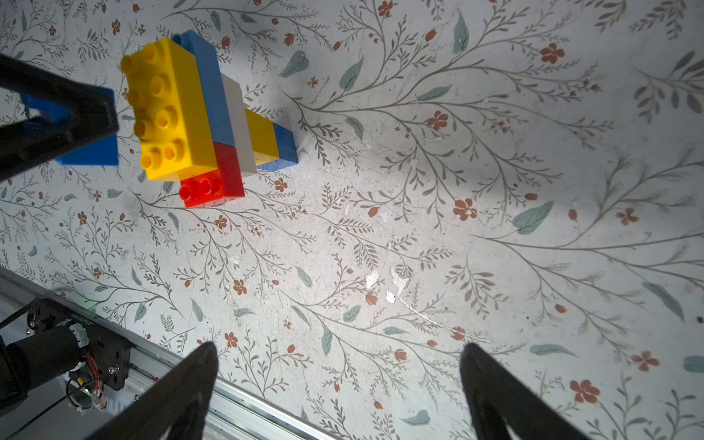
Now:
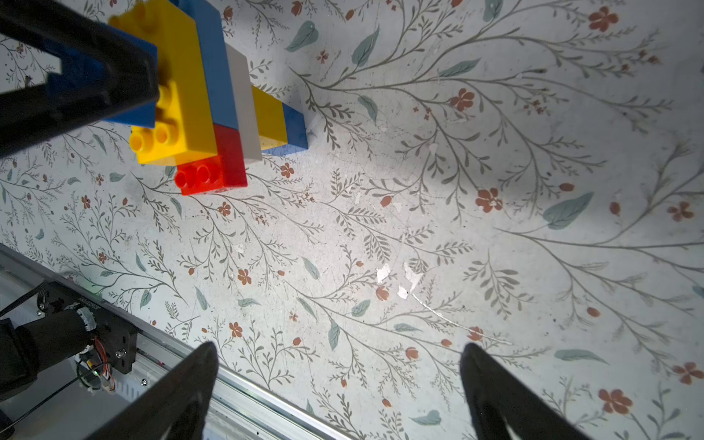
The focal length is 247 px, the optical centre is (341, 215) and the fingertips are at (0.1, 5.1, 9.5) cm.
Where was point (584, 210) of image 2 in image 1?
[547, 217]
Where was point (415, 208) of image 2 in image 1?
[399, 217]
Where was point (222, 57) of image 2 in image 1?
[219, 84]
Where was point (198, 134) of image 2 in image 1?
[200, 151]
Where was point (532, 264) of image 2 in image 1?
[506, 266]
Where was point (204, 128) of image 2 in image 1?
[205, 146]
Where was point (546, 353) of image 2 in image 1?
[522, 349]
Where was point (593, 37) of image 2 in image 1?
[545, 68]
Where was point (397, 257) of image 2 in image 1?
[384, 264]
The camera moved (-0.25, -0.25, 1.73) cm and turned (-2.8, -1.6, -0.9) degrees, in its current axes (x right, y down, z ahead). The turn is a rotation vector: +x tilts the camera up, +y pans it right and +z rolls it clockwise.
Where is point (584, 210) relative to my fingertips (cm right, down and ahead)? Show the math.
In image 1: (547, 217)
Lens distortion: small
Corrected for the turn = (547, 217) rotated by (2.8, 1.6, 0.9) degrees = (559, 208)
Shift in x = 559 - 584 = -25 px
Pixels from centre = 559 - 341 = 218 px
Depth = (focal length * move right - pixels from centre * move ahead) / shift = (247 * (-0.25) - 218 * 1.73) / (-25) = (-61.75 - 377.14) / (-25) = -438.89 / (-25) = 17.6 cm
Right of the camera = (x - centre x) * depth / focal length = (584 - 341) * 17.6 / 247 = 17.3 cm
Down from the camera = (y - centre y) * depth / focal length = (210 - 215) * 17.6 / 247 = -0.4 cm
From the fingertips = (right, down, depth) - fingertips = (17.3, -0.4, 17.6) - (0.1, 5.1, 9.5) = (17.2, -5.5, 8.1) cm
Would closing now pinch that exact spot? no
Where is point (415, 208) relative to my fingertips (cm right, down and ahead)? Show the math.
In image 1: (399, 217)
Lens distortion: small
Corrected for the turn = (399, 217) rotated by (2.8, 1.6, 0.9) degrees = (406, 206)
Shift in x = 406 - 415 = -9 px, too small to triangulate
Depth: about 21.2 cm
Right of the camera = (x - centre x) * depth / focal length = (415 - 341) * 21.2 / 247 = 6.4 cm
Down from the camera = (y - centre y) * depth / focal length = (208 - 215) * 21.2 / 247 = -0.6 cm
From the fingertips = (right, down, depth) - fingertips = (6.4, -0.6, 21.2) - (0.1, 5.1, 9.5) = (6.3, -5.7, 11.7) cm
Would closing now pinch that exact spot? no
